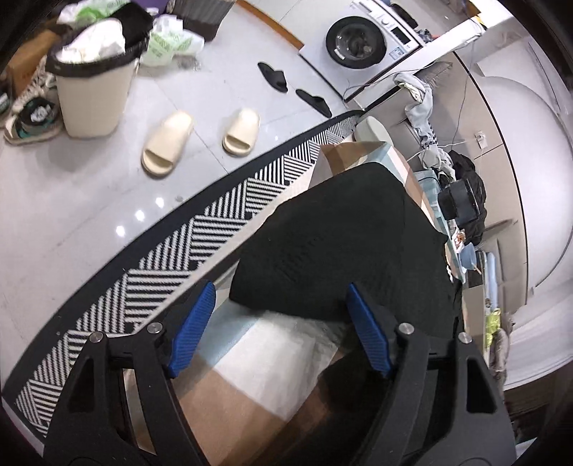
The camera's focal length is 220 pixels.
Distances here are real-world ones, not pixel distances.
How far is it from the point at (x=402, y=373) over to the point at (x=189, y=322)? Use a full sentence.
The real-world distance between the point at (x=402, y=373) and the point at (x=189, y=322) is approximately 8.1 cm.
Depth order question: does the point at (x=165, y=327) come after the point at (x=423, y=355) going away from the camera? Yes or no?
Yes.
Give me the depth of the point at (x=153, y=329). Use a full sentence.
In camera coordinates, the point at (x=153, y=329) has a depth of 6.7 cm.
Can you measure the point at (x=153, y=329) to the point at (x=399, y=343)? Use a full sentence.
A straight line from the point at (x=153, y=329) to the point at (x=399, y=343) would be 9.1 cm long.
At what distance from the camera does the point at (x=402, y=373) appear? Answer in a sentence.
The distance between the camera and the point at (x=402, y=373) comes out to 4.6 cm.
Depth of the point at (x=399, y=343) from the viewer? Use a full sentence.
Seen from the camera, the point at (x=399, y=343) lies at a depth of 6.1 cm.
